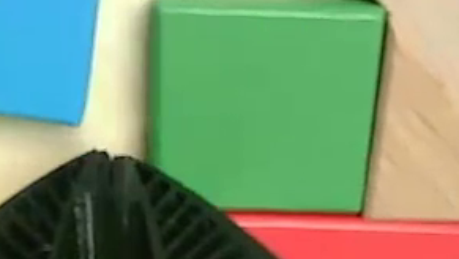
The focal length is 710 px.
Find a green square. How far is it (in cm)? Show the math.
Location: (264, 84)
Edge pixels: (150, 100), (374, 106)
Apparent size = sqrt((374 - 150)^2 + (106 - 100)^2) = 224 px
Actual size: about 3.5 cm
Distance from the camera = focal length * actual size / apparent size = 710 * 3.5 / 224 = 11.1 cm
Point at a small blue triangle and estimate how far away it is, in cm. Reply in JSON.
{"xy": [14, 56], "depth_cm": 11.1}
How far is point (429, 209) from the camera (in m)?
0.117
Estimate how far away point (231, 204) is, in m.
0.116
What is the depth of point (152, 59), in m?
0.111
